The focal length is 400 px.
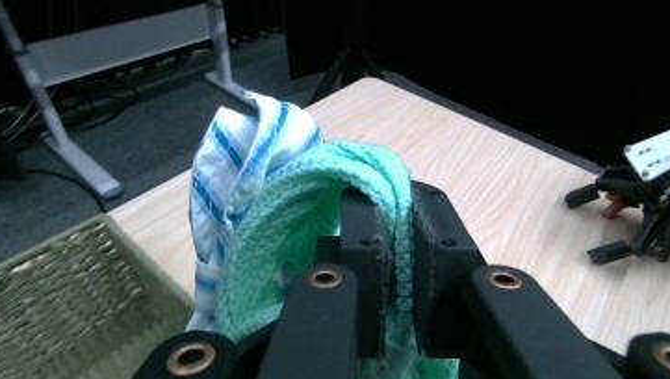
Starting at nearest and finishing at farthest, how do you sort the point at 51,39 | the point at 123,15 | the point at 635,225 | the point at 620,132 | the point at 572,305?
1. the point at 572,305
2. the point at 635,225
3. the point at 620,132
4. the point at 51,39
5. the point at 123,15

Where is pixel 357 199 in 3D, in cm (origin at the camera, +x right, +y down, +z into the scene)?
(0.6, 0.3, 10.1)

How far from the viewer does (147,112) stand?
179.0 cm

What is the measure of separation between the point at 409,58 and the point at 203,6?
90.0 cm

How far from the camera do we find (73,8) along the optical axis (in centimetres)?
147.5

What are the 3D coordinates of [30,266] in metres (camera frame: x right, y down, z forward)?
(-0.216, 0.055, 0.295)

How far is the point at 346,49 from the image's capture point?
1699mm

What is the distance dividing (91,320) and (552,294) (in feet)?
1.48

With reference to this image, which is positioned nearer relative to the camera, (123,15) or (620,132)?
(620,132)

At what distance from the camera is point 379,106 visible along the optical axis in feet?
2.25

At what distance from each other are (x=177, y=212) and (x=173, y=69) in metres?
1.82

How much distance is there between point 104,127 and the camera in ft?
5.55

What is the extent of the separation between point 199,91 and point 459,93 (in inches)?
46.78

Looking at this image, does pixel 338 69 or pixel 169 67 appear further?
pixel 169 67

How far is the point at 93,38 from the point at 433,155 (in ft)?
4.75

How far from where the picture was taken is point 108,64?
1.58 metres

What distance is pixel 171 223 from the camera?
1.534ft

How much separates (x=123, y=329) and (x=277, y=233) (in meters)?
0.32

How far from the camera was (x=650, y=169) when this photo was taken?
0.41 metres

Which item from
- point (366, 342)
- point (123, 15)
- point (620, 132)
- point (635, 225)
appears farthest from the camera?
point (123, 15)

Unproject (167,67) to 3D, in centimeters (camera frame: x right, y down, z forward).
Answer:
(-84.3, -61.6, 207.7)

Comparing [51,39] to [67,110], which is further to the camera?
[67,110]

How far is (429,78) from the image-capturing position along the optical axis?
5.382 feet
